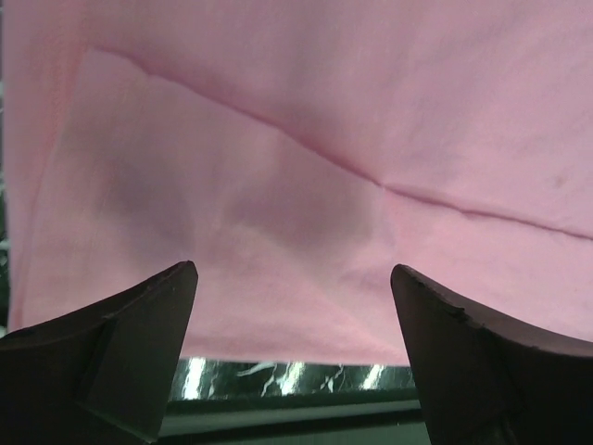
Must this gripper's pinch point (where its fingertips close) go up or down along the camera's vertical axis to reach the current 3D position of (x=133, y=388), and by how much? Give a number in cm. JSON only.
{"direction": "down", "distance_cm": 2.3}

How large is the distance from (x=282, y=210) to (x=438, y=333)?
9.0 centimetres

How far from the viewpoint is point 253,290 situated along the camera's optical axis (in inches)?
7.27

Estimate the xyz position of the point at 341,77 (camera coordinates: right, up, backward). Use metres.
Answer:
(0.018, 0.060, -0.146)

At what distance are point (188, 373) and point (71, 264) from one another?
8.8 cm

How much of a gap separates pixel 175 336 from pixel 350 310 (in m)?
0.115

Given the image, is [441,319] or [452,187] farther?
[452,187]

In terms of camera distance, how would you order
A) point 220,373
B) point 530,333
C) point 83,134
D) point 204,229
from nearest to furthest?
point 530,333 → point 83,134 → point 204,229 → point 220,373

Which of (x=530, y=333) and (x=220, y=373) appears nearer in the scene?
(x=530, y=333)

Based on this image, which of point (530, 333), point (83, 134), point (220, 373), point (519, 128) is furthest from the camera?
point (220, 373)

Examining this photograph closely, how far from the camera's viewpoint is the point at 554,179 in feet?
0.679

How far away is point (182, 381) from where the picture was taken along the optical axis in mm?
201

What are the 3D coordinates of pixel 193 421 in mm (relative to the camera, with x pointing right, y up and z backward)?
(-65, -121, -222)

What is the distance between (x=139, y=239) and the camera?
0.154 m

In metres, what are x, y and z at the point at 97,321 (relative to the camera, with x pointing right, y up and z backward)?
(-0.046, -0.022, -0.083)

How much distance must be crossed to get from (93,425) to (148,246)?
8.9 centimetres

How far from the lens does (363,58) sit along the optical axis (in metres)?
0.145

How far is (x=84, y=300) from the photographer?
0.160m

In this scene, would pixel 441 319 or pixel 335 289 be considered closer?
pixel 441 319

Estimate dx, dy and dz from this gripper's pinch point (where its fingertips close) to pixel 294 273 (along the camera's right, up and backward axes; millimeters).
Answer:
(0, -6, -38)

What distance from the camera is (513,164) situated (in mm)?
193

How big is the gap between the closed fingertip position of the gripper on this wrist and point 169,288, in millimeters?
51

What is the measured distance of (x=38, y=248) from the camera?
143mm

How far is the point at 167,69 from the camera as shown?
12.7cm

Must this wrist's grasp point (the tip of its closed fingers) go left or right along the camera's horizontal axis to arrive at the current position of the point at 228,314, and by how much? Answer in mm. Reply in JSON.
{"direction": "left", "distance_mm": 34}

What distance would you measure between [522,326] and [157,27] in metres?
0.139

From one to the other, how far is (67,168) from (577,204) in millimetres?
277
